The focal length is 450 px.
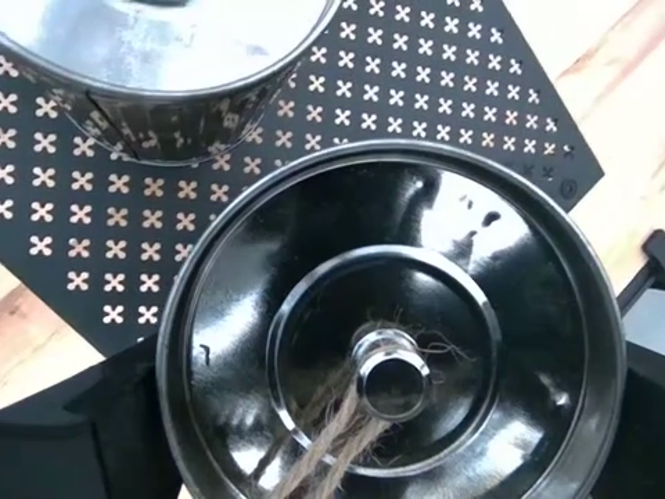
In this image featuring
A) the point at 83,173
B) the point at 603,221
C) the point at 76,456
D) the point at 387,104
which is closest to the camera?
the point at 76,456

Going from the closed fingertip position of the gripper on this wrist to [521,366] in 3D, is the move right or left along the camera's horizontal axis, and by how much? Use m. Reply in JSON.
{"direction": "right", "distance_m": 0.026}

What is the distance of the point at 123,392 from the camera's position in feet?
0.214

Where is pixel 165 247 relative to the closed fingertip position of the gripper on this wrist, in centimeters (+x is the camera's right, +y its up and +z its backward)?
(-6.9, 2.1, -4.6)

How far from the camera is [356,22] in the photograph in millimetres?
177

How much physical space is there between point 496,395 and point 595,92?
0.378 m

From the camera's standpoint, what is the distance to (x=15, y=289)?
0.260 metres

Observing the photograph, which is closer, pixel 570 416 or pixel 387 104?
pixel 570 416

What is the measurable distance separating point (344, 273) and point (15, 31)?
0.065 metres

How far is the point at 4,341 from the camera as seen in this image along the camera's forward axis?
26.0 cm

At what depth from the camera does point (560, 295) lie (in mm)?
84

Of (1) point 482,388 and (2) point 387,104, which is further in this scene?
(2) point 387,104

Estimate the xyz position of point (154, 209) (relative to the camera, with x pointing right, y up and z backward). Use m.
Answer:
(-0.061, 0.013, -0.154)

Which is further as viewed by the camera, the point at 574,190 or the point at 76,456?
the point at 574,190

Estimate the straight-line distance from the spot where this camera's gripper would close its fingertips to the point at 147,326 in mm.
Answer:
88

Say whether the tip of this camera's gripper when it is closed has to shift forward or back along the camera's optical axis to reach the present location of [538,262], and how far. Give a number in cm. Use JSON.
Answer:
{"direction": "back", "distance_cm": 2.5}

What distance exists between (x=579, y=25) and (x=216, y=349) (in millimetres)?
406

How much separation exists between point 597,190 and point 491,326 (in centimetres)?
36.8

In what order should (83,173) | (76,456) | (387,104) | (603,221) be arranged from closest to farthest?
1. (76,456)
2. (83,173)
3. (387,104)
4. (603,221)

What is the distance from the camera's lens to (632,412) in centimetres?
7.3

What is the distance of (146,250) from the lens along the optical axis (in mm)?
153

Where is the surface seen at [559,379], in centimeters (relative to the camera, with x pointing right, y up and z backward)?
(4.5, -2.6, -8.8)

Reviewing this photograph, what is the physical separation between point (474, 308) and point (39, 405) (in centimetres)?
7.3

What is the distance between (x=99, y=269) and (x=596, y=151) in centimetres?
39.5

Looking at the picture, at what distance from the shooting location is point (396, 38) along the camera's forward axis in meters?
0.184

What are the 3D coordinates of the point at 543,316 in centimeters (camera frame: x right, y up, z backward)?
(4.0, -1.3, -8.5)

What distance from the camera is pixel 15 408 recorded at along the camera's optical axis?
61mm
